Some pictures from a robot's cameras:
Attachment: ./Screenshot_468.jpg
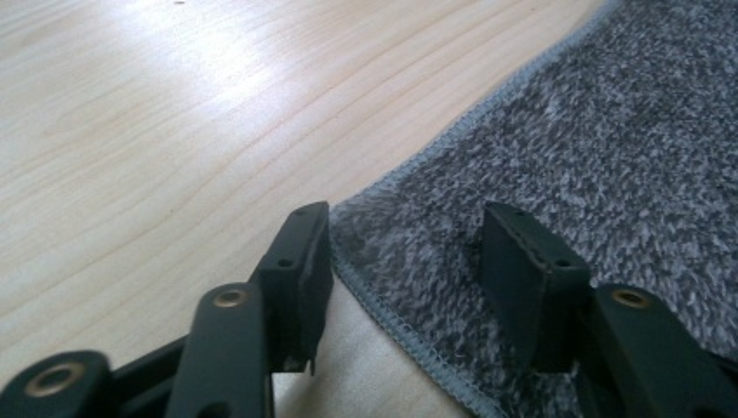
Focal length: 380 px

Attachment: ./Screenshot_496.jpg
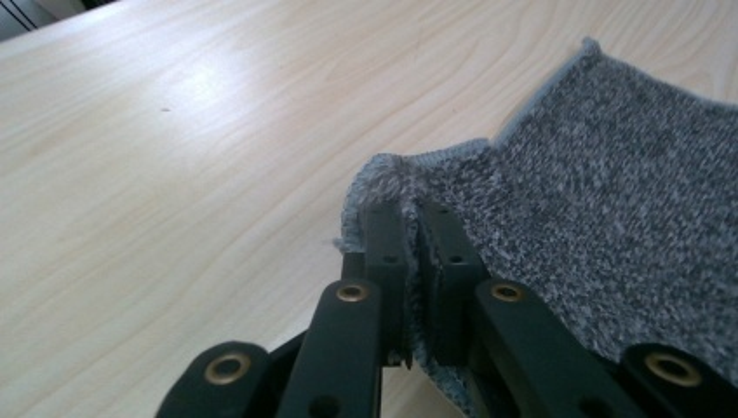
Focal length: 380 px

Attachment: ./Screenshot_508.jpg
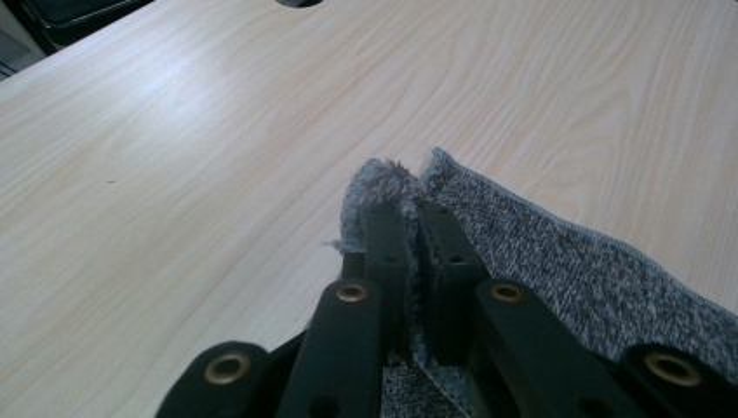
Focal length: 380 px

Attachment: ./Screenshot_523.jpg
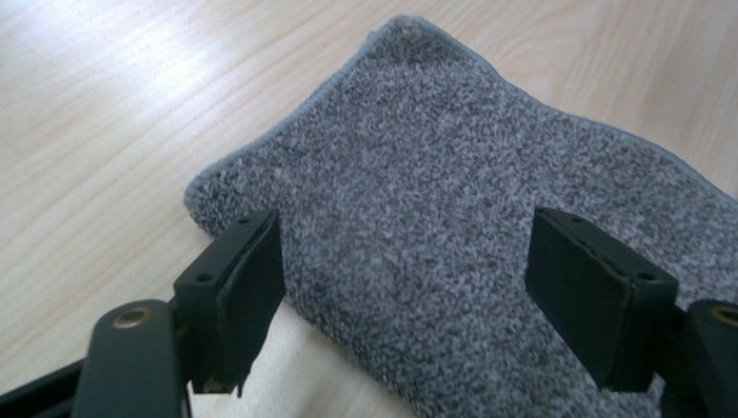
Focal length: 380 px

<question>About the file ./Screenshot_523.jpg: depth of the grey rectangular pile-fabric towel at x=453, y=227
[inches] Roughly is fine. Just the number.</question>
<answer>6</answer>
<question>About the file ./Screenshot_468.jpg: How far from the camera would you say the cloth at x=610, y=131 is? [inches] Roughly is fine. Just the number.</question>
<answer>5</answer>
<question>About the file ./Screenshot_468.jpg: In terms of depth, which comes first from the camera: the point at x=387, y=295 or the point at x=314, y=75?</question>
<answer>point at x=387, y=295</answer>
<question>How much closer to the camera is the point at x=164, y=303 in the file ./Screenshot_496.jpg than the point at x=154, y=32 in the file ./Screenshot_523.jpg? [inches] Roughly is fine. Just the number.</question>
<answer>2</answer>
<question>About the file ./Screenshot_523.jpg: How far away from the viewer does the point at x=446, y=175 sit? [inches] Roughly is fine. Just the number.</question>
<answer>6</answer>
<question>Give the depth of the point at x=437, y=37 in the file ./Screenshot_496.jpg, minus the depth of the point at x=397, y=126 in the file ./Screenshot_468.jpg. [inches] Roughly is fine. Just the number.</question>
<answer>5</answer>
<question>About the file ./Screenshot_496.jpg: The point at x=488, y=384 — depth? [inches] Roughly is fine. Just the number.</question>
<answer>3</answer>
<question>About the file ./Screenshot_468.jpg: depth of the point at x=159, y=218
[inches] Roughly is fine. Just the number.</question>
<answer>5</answer>
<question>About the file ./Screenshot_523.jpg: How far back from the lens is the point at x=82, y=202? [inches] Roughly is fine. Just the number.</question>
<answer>6</answer>
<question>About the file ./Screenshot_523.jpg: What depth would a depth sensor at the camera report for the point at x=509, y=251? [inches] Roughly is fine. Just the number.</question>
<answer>6</answer>
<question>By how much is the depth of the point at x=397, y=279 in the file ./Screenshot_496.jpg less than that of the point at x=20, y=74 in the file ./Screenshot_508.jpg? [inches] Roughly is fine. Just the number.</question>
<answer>7</answer>
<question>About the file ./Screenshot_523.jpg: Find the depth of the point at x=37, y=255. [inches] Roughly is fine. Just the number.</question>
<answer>6</answer>
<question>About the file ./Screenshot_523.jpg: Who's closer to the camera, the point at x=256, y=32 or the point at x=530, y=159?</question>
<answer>point at x=530, y=159</answer>
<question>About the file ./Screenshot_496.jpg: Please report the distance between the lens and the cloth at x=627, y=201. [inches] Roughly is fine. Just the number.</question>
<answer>7</answer>
